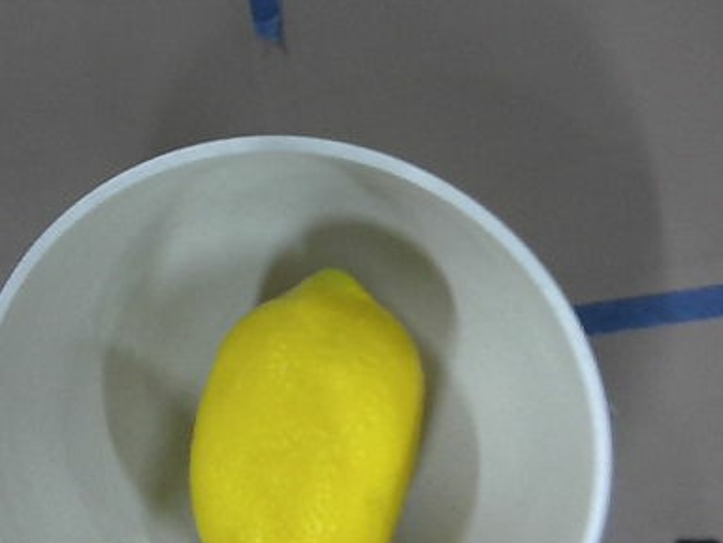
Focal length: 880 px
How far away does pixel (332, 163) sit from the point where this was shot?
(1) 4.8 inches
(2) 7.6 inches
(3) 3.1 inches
2
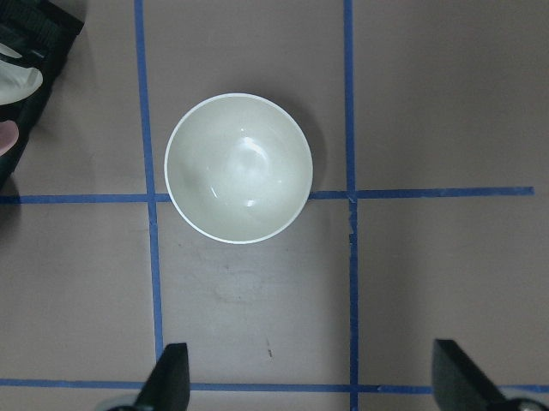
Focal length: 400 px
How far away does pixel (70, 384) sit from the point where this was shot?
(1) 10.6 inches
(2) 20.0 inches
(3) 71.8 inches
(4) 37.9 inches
2
